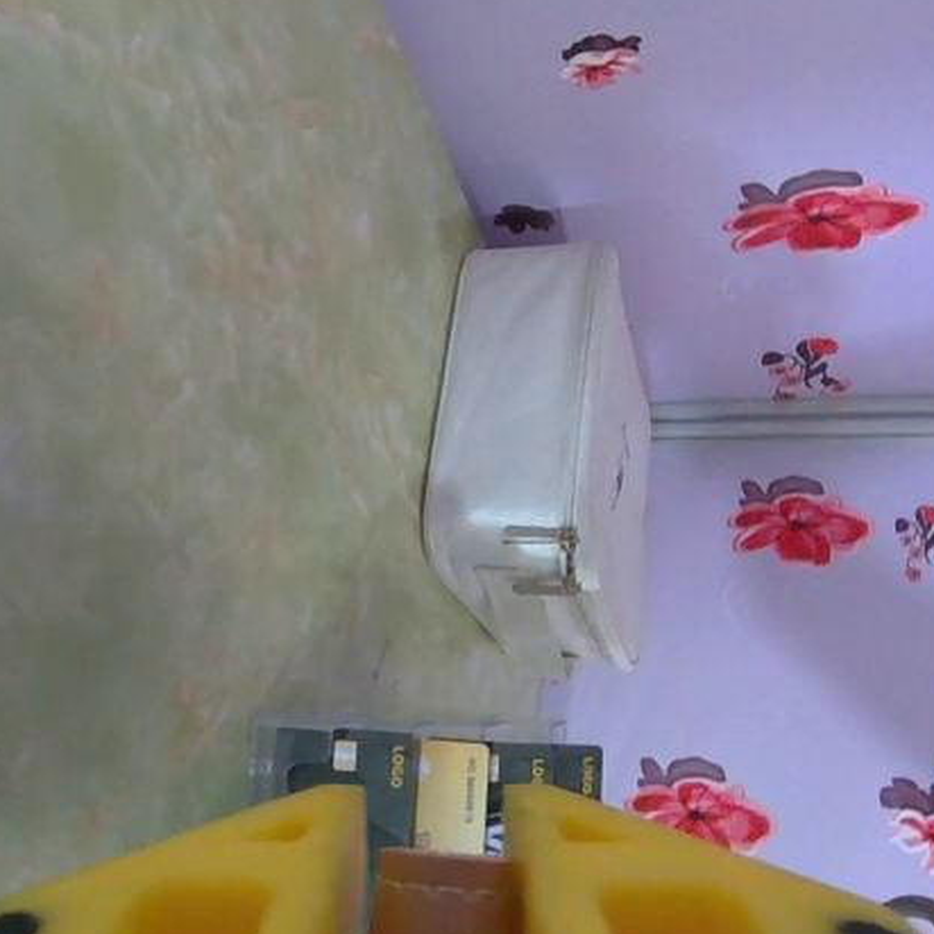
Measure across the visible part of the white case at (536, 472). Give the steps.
Real span ≈ 25.3 cm
Edge pixels: (528, 649), (548, 248)
Span in pixels = √((548 − 528)² + (649 − 248)²) = 401 px
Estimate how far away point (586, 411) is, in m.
0.492
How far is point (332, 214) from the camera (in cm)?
39.4
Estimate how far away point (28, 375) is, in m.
0.229
